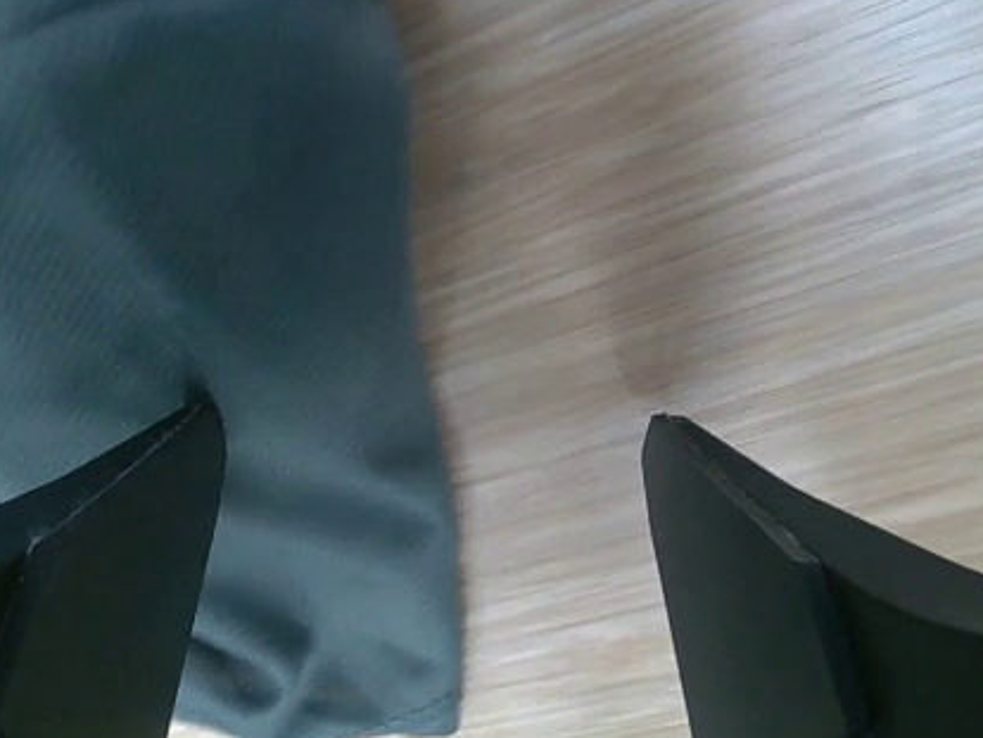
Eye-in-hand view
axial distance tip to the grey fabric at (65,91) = 1.5 centimetres
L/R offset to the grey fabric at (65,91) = 4.5 centimetres left
